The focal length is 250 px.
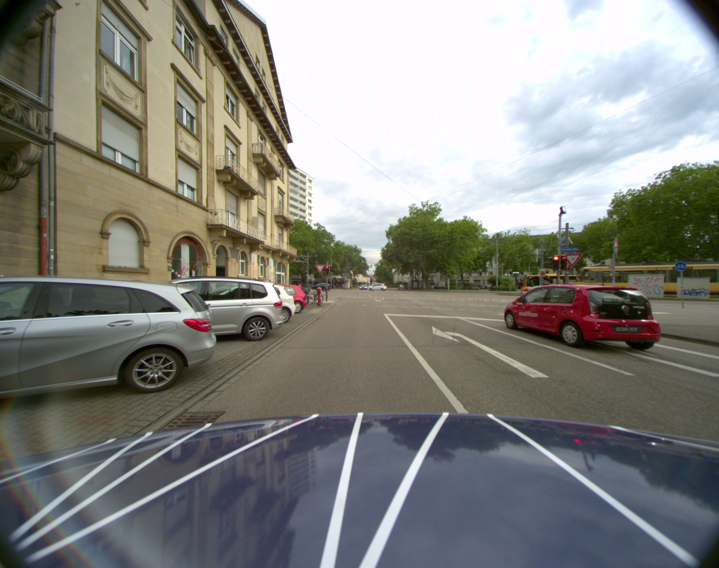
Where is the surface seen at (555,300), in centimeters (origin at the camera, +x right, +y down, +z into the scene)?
(512, 36, 665)

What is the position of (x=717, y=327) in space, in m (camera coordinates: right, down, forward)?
(11.44, 1.30, 8.09)

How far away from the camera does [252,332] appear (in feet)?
21.7

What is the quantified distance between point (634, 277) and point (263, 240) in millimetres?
32702

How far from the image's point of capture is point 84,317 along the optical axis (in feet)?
10.3

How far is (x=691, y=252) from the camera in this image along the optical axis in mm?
47726

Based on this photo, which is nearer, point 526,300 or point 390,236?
point 526,300

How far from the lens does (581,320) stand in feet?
18.1

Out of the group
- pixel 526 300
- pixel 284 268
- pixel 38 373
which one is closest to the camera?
pixel 38 373

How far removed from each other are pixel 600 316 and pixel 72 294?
9.08m

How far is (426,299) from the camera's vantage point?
73.8ft

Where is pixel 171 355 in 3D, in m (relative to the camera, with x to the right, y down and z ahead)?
(-2.64, 0.95, 3.52)

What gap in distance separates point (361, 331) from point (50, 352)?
6866 millimetres

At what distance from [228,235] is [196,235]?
2.58m

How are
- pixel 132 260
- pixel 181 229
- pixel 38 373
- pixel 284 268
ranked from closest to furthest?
pixel 38 373, pixel 132 260, pixel 181 229, pixel 284 268

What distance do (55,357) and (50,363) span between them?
7cm

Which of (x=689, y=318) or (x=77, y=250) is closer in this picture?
(x=77, y=250)

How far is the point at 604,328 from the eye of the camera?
524 centimetres

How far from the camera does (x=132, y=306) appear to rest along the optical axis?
3.38 m

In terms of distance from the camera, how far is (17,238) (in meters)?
6.49

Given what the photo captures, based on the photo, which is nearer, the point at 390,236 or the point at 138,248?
the point at 138,248

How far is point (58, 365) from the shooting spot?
293 centimetres

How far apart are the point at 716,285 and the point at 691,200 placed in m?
22.0
